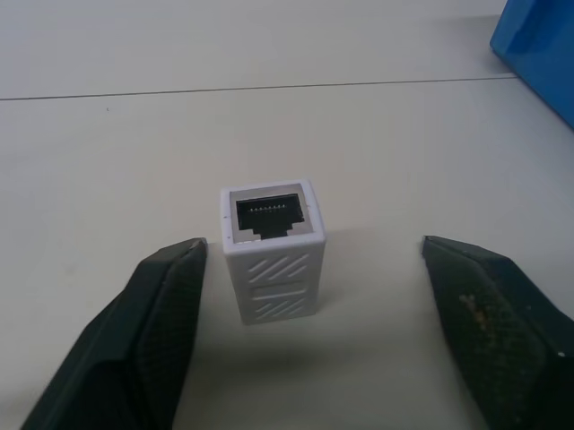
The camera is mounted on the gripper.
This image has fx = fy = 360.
Tapping the bin near 540,35 on its right edge sends it which way, away from the centre or toward the centre of the image? -> Toward the centre
Which direction of camera yaw, left or right, would take the bin near 540,35 farther from the middle of the image? -> Left
